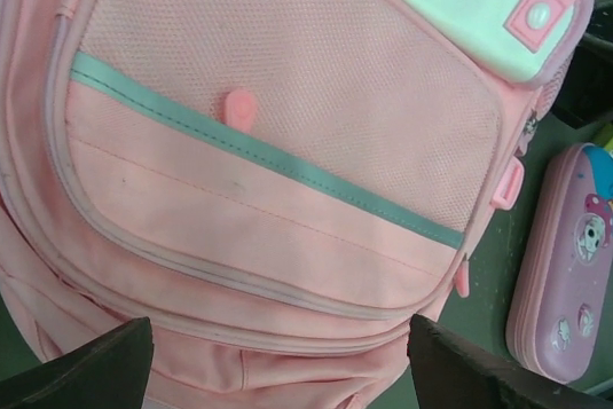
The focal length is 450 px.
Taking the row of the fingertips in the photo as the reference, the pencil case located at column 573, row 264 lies above it.
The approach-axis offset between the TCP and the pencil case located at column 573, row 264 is 6.8 inches.
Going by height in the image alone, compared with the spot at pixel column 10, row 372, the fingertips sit higher.
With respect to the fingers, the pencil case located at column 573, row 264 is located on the right.
